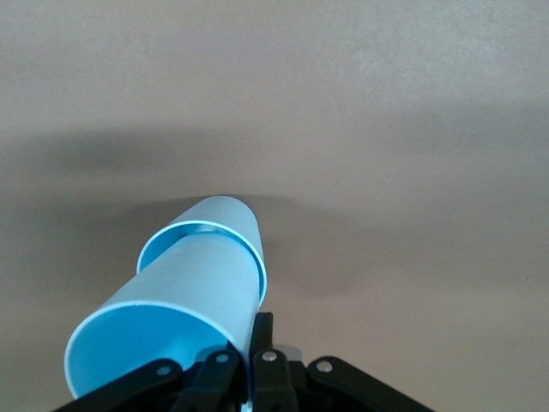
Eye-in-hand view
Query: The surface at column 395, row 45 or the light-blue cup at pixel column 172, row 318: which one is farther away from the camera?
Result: the surface at column 395, row 45
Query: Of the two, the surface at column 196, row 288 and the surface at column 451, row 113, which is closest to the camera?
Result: the surface at column 196, row 288
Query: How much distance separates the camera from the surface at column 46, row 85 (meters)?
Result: 0.238m
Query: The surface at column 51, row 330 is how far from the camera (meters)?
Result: 0.304m
